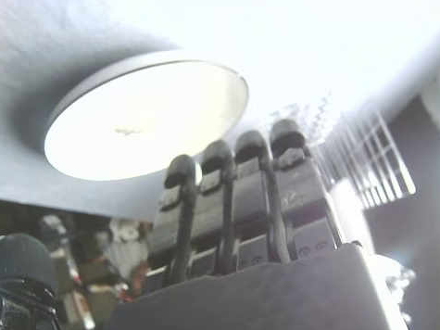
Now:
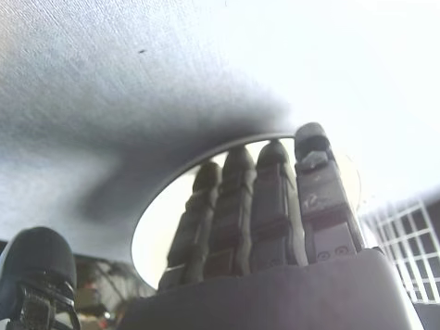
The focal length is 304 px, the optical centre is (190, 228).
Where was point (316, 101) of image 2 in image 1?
out of view
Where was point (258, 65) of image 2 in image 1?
out of view
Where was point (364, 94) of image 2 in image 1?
out of view
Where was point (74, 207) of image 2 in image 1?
out of view
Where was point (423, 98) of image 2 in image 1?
out of view
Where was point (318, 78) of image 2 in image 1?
out of view
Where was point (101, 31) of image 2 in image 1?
out of view
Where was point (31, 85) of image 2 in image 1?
out of view
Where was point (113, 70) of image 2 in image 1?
out of view
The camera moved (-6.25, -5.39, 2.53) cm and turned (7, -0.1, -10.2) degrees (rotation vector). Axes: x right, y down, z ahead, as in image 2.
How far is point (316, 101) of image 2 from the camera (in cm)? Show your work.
Same point in image 1: out of view, so can't triangulate
Depth by eye: about 16.2 cm
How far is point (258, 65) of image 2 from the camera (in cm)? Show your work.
Same point in image 1: out of view, so can't triangulate
Depth by eye: about 13.0 cm
